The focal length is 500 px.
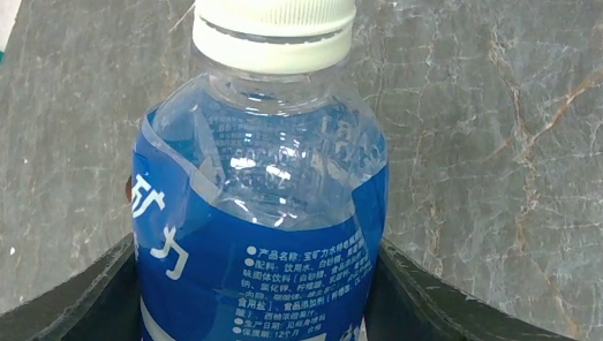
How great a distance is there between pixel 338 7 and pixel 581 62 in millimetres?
258

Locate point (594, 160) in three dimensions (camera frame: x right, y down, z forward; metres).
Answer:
(0.155, -0.005, 0.276)

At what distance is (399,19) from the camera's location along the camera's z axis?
35.5cm

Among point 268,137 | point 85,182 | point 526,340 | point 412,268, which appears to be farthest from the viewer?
point 85,182

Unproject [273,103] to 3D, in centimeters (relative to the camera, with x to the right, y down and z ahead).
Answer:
(-0.5, -1.3, 9.5)

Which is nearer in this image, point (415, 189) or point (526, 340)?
point (526, 340)

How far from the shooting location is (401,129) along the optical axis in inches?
13.01

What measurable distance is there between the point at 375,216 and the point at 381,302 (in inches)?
0.93

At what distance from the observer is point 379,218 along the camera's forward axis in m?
0.116

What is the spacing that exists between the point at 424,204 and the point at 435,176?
1.8cm

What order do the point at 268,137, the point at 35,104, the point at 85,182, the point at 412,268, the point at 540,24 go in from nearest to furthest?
the point at 268,137
the point at 412,268
the point at 540,24
the point at 85,182
the point at 35,104

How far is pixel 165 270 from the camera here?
0.349 feet

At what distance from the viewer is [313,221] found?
0.316 feet

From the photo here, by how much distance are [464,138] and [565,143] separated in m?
0.054

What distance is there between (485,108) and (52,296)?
27.6 cm

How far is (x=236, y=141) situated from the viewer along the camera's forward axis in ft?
0.317

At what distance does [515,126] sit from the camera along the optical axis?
299 mm

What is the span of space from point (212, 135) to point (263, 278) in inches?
1.18

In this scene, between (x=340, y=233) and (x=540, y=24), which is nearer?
(x=340, y=233)

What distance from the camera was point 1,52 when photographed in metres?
0.605

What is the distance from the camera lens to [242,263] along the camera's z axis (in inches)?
3.80

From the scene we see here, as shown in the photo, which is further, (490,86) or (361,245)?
(490,86)

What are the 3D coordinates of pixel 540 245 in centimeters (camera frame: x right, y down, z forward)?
(12.7, 4.1, 27.5)
